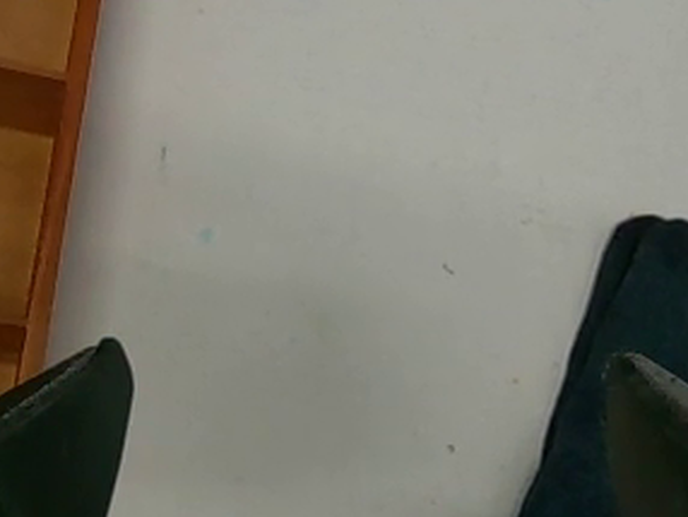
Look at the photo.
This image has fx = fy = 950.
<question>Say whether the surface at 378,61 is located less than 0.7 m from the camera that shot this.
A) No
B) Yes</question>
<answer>B</answer>
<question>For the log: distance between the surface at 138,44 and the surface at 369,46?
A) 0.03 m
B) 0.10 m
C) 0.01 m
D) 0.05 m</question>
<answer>B</answer>
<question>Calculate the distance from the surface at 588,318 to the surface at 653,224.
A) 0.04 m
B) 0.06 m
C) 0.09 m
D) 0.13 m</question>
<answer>B</answer>
